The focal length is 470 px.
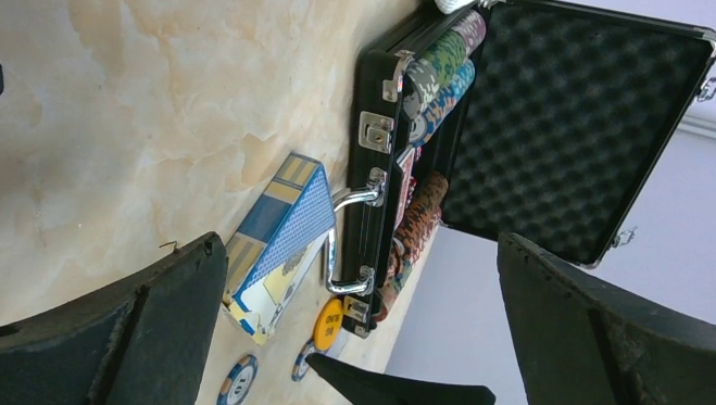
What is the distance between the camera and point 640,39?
1.384 ft

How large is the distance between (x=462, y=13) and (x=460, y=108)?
130mm

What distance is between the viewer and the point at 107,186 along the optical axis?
157 mm

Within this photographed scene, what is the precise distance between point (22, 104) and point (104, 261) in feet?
0.216

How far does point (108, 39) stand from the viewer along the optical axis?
0.453 feet

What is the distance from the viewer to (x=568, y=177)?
53.2 cm

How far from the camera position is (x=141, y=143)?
164 millimetres

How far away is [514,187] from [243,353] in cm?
38.6

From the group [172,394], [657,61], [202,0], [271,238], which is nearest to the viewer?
[172,394]

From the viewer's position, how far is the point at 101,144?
5.87 inches

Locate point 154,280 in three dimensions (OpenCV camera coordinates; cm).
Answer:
(-4.4, 1.7, 10.2)

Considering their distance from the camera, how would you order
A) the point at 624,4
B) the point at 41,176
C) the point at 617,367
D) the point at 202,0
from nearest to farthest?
the point at 617,367
the point at 41,176
the point at 202,0
the point at 624,4

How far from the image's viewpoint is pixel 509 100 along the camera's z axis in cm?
50.1

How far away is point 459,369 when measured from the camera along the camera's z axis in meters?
0.991

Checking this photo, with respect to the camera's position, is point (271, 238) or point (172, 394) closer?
point (172, 394)

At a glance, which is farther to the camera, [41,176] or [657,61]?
[657,61]

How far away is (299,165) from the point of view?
0.263 metres

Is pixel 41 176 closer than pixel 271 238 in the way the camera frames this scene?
Yes

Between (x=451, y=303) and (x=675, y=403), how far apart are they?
3.220 feet

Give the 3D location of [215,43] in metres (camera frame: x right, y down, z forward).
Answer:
(-0.056, -0.062, 0.181)

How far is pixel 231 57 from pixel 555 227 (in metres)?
0.495

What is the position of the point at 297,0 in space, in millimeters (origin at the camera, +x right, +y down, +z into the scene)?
(-29, -97, 221)

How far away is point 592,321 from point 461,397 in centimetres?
21.7
